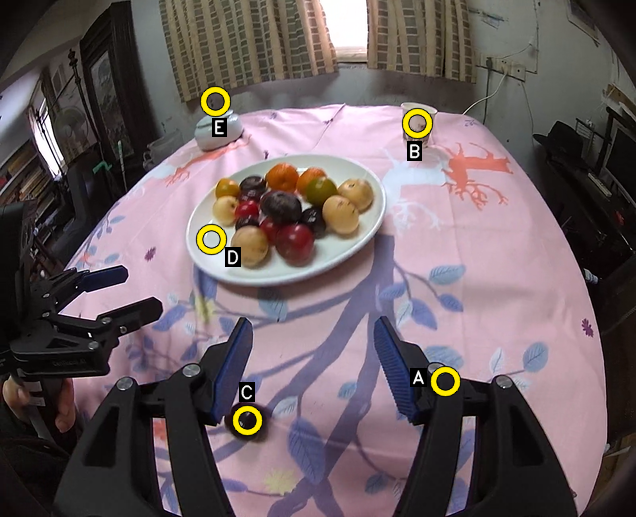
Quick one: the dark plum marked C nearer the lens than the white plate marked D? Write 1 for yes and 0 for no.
1
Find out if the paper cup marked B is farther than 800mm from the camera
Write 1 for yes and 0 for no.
0
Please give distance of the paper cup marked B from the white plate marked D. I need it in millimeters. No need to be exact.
410mm
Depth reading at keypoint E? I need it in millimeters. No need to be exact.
1126mm
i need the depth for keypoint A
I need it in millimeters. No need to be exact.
66mm
